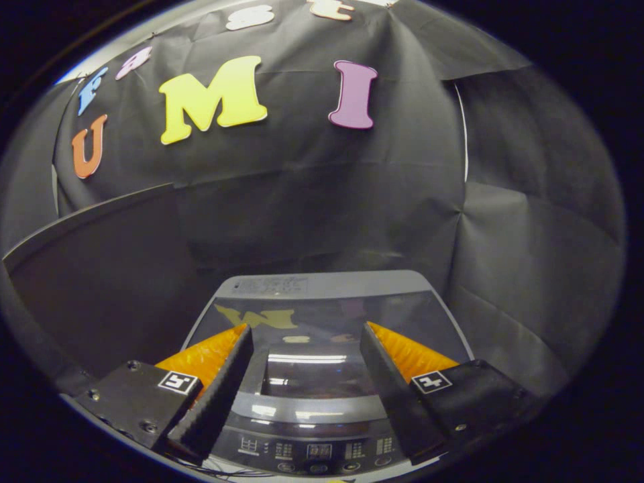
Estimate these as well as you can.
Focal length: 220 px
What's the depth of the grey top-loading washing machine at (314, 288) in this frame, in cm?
32.6 cm

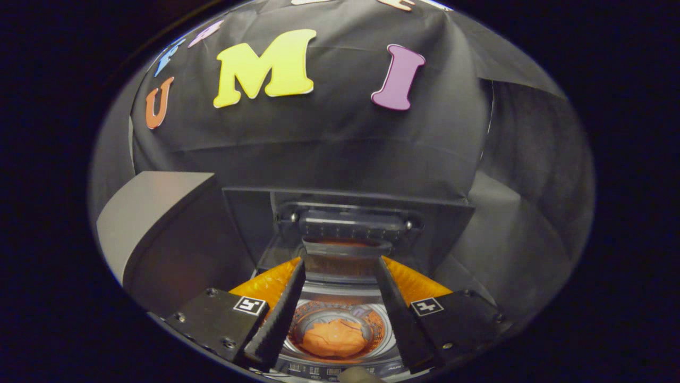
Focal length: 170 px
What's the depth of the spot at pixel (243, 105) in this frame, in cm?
41.6 cm

